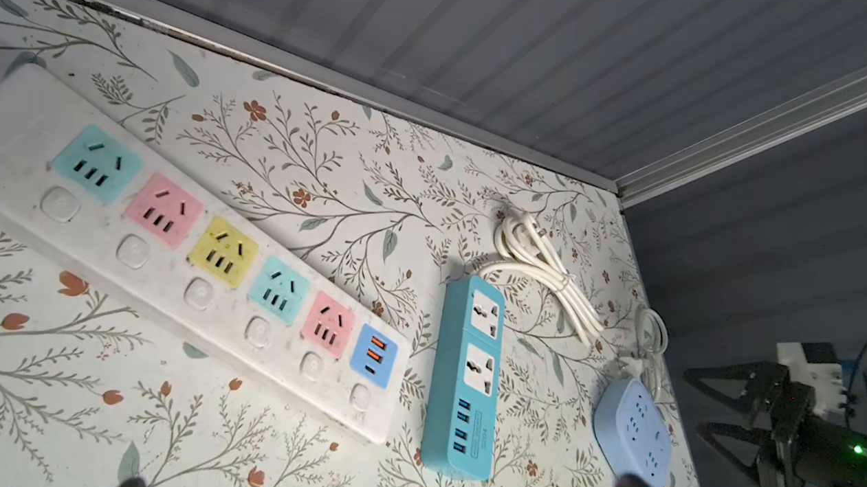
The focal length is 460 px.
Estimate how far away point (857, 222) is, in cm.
58.5
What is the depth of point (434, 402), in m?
0.383
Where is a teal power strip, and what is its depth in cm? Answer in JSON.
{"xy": [464, 382], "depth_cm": 38.0}
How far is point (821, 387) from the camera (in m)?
0.468
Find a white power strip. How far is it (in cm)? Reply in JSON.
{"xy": [33, 154], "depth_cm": 24.6}
